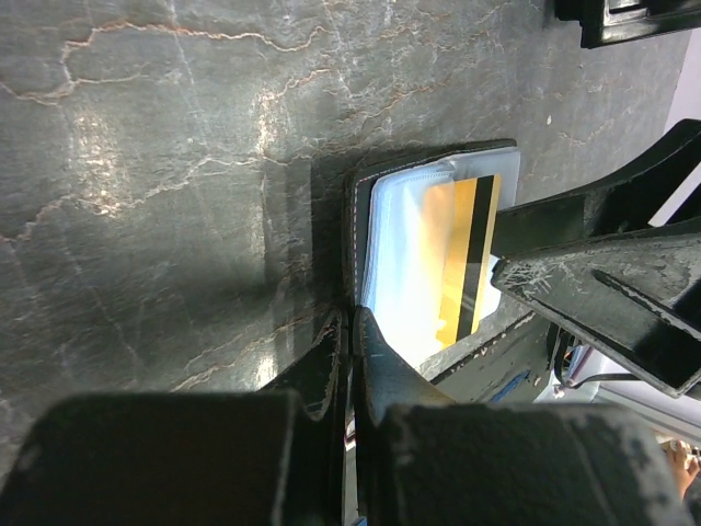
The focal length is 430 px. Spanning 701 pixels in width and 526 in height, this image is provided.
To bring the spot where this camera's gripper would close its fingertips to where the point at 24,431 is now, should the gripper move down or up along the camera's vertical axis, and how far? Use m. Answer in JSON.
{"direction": "down", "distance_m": 0.019}

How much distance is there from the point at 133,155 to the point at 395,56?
0.329 ft

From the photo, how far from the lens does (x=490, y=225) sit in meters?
0.204

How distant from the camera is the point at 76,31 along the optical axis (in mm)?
85

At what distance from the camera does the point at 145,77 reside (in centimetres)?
9.6

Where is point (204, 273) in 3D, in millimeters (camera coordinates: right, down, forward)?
(-43, 3, 121)

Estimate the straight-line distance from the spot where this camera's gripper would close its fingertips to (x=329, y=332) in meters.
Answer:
0.031

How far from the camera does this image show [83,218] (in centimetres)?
9.5

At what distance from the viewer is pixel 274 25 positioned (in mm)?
116

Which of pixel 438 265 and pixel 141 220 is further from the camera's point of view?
pixel 438 265

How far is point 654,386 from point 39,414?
0.636 feet

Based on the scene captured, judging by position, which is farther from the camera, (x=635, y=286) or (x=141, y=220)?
(x=635, y=286)

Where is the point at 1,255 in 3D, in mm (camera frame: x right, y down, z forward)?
(-71, -2, 85)

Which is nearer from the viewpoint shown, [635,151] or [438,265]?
[438,265]

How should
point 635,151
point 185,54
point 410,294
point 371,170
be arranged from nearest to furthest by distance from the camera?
point 185,54 → point 371,170 → point 410,294 → point 635,151

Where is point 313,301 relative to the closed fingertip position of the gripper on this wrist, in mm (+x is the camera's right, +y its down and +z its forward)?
(-14, -6, 9)

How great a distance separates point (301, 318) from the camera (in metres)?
0.155

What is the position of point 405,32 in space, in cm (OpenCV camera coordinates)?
(1.8, -8.5, 15.6)

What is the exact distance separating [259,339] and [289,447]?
11.2cm

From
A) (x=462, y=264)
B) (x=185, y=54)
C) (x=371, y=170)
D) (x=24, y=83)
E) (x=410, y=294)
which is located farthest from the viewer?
(x=462, y=264)

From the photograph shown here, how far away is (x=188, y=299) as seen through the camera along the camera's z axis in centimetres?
12.0

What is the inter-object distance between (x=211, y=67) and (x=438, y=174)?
3.58 inches

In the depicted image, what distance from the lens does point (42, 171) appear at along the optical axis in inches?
3.41

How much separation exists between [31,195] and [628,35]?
26.3cm

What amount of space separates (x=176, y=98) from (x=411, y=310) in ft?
0.374

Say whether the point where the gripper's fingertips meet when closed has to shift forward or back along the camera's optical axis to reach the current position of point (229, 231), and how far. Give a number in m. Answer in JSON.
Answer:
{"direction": "back", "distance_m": 0.026}

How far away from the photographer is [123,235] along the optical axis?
0.334ft
